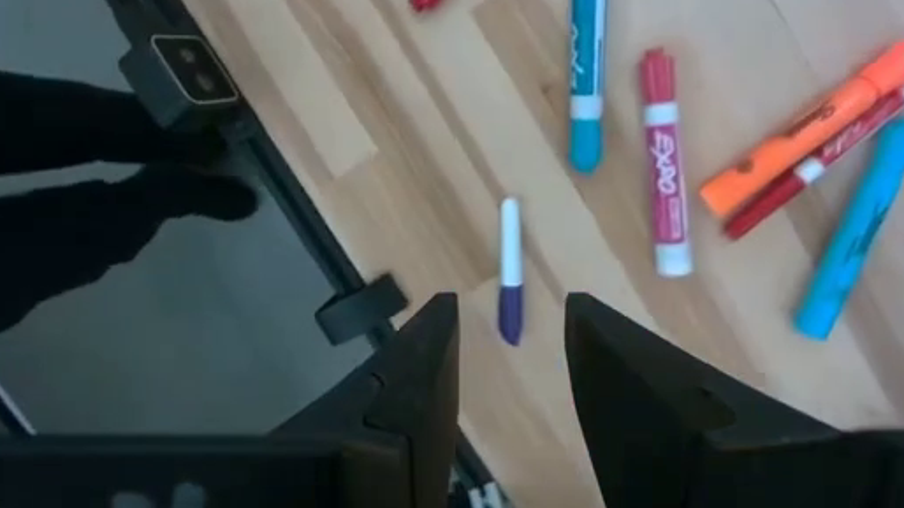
fingers to the purple-capped white marker at pixel (x=509, y=218) how far
[1] 0.383 m [2] 0.221 m
[2] 0.221 m
Report the horizontal and vertical correction that brings the gripper in line with the orange marker at pixel (x=899, y=67).
[1] right by 0.202 m / up by 0.026 m [2] left by 0.202 m / up by 0.026 m [3] left by 0.202 m / down by 0.026 m [4] right by 0.202 m / down by 0.026 m
[1] right by 0.202 m / up by 0.026 m
How far should the end effector advance along its axis to be level with the orange marker at pixel (x=899, y=67)?
[1] 0.292 m [2] 0.184 m [3] 0.462 m
[2] 0.184 m
